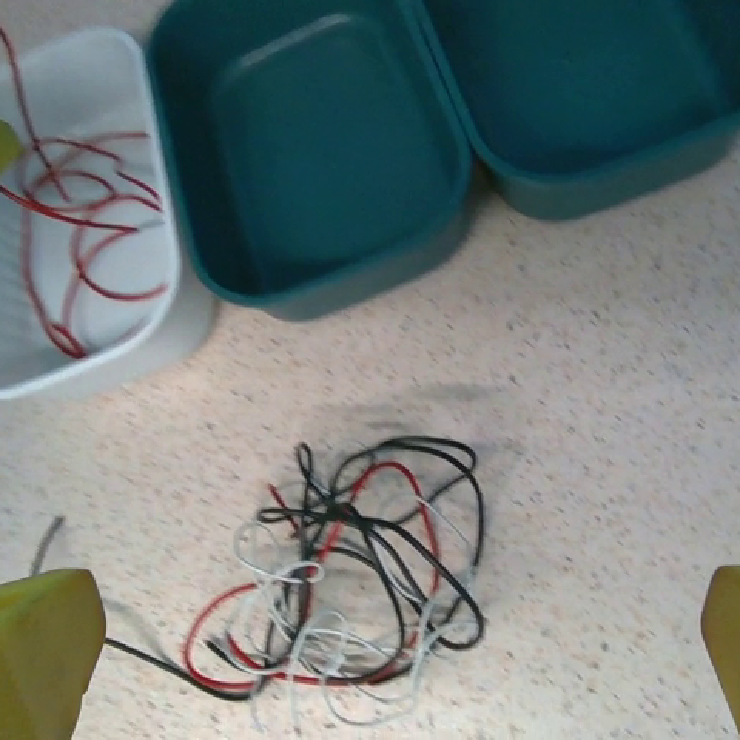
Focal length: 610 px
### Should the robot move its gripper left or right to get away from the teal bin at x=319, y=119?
right

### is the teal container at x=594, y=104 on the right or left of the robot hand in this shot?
right

